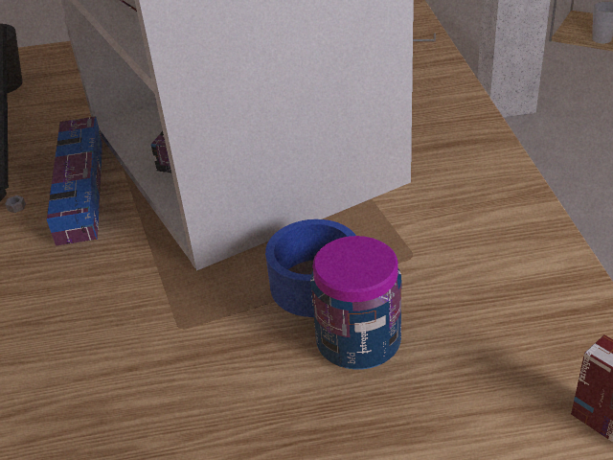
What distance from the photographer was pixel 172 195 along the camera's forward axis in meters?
0.915

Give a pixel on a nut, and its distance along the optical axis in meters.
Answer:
[15, 204], 0.932 meters

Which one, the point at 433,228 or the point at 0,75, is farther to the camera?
the point at 0,75

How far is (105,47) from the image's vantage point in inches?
39.67

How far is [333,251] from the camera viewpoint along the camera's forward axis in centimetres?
68.7

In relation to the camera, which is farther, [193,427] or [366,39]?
[366,39]

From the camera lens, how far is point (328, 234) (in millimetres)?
804

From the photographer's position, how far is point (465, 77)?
1114 millimetres

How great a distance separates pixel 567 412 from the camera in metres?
0.657

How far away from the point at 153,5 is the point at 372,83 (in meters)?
0.257

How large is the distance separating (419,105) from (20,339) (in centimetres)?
58.8

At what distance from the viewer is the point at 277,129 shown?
786 mm

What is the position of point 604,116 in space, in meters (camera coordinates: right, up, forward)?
(0.868, 0.330, 2.295)

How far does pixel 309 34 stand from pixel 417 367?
1.068 ft

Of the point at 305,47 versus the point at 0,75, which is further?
the point at 0,75

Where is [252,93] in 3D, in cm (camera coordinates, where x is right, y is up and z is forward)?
(-5.1, 13.0, 74.9)

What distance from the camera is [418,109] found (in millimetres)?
1054

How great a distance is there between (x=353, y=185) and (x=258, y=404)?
296mm
